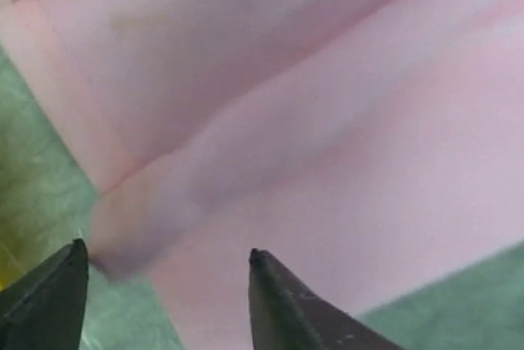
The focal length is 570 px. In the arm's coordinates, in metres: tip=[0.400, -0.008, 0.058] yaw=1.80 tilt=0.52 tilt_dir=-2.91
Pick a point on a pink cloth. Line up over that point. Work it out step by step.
Pink cloth: pixel (363, 60)
Going straight down, the gripper lands at: (171, 218)
Error right in the picture ≈ 0.056 m
Error up in the picture ≈ 0.047 m
Picture right, in the arm's axes = (cos(yaw), sin(yaw)) = (cos(1.80), sin(1.80)) = (-0.227, 0.974)
Picture up, in the arm's axes = (-sin(yaw), cos(yaw)) = (-0.974, -0.227)
Move = error right × picture right + error up × picture up = 0.056 × (-0.227, 0.974) + 0.047 × (-0.974, -0.227) = (-0.058, 0.044) m
New position = tip + move = (0.400, -0.008) + (-0.058, 0.044) = (0.342, 0.036) m
Distance to move = √((-0.058)² + 0.044²) = 0.073 m
Lined up to begin with (within 0.02 m)? 0.073 ≥ 0.02, so no
